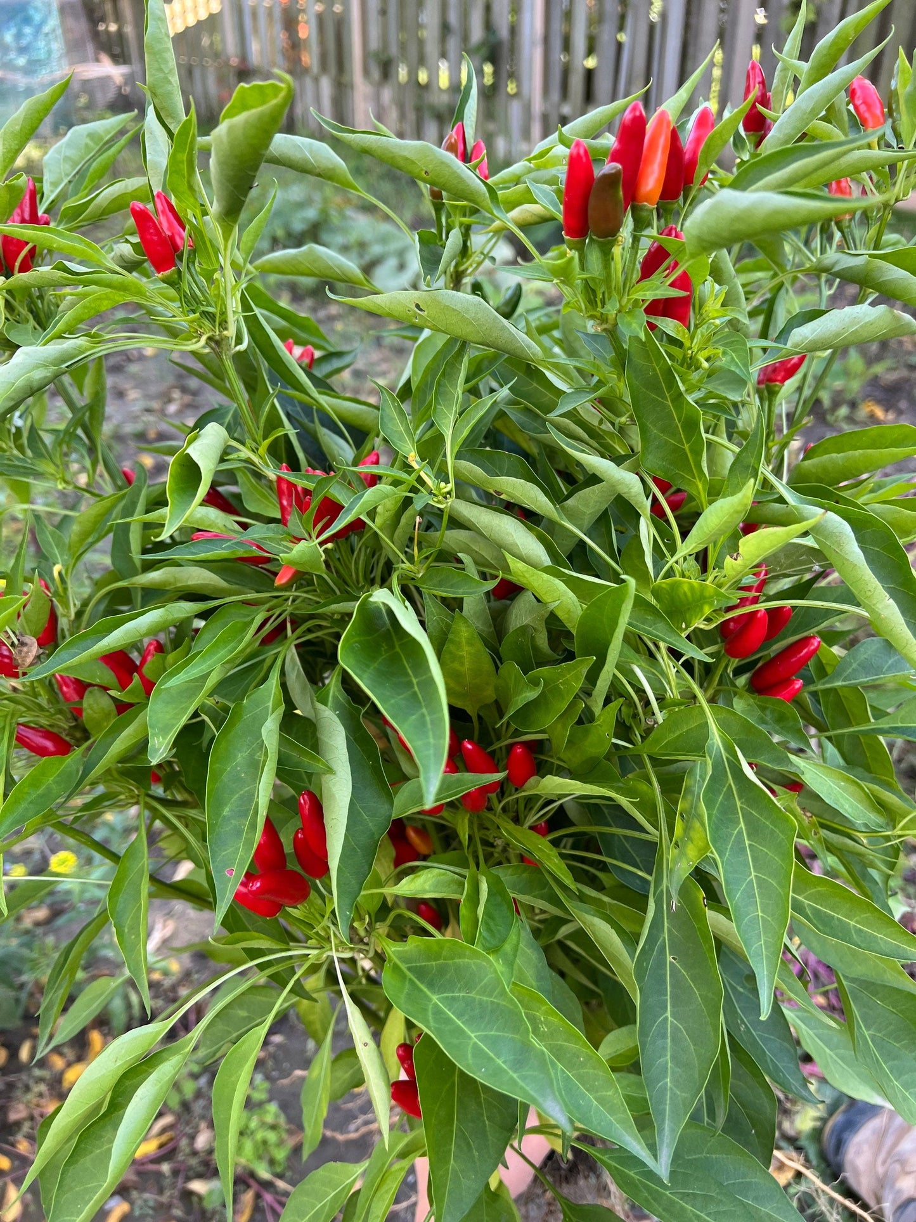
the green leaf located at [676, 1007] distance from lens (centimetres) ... 35.7
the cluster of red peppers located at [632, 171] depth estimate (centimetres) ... 36.4
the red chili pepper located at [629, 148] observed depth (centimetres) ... 36.3
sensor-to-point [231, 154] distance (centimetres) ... 30.2
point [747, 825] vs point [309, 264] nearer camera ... point [747, 825]
